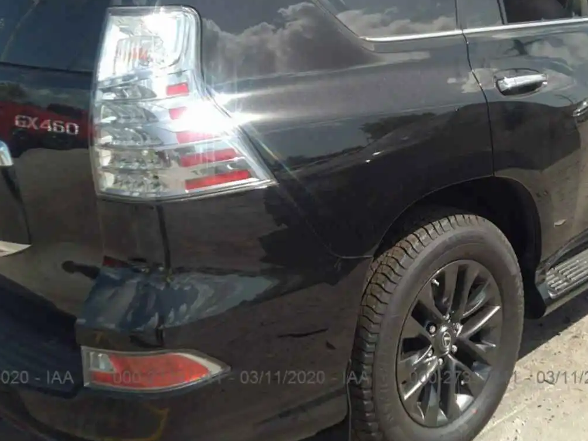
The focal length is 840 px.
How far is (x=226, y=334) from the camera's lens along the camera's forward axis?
2068mm

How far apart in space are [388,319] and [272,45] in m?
0.84

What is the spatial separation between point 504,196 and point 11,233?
1.56 metres

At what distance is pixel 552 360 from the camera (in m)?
3.42

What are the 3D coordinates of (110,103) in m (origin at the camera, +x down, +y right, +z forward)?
(-0.27, -0.42, 2.00)

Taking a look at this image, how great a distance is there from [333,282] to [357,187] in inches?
10.2

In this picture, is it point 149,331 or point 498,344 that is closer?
point 149,331

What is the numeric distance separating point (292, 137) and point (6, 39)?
811mm

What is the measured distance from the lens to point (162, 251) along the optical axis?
1995mm

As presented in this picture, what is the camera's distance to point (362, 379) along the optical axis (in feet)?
7.94

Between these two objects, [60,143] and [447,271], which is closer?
[60,143]

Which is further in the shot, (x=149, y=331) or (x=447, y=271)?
(x=447, y=271)

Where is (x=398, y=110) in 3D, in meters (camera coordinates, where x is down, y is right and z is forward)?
(-0.31, 0.29, 2.32)

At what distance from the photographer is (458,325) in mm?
2714

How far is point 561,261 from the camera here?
320 cm

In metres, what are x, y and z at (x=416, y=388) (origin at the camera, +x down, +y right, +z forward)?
(0.51, 0.38, 2.60)

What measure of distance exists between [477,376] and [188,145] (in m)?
1.40

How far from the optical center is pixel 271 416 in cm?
226

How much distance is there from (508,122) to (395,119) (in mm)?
504

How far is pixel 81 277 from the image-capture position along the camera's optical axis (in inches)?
86.2

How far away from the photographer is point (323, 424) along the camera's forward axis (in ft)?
7.82
